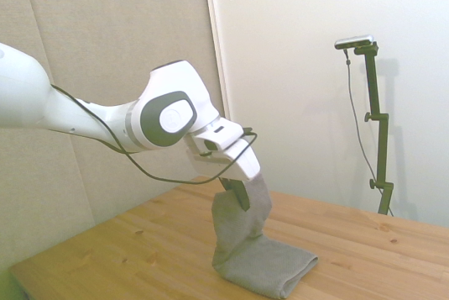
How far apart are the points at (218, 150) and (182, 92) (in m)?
0.125
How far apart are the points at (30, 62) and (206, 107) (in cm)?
29.2
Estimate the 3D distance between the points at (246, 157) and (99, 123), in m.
0.271
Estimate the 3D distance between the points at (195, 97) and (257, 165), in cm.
17.2
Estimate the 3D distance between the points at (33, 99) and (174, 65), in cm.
23.9
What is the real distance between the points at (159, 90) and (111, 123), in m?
0.117
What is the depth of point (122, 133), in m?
0.587
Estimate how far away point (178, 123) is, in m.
0.567
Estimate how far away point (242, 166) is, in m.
0.617
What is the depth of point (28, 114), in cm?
42.4
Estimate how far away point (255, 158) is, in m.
0.635
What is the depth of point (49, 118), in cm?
49.8
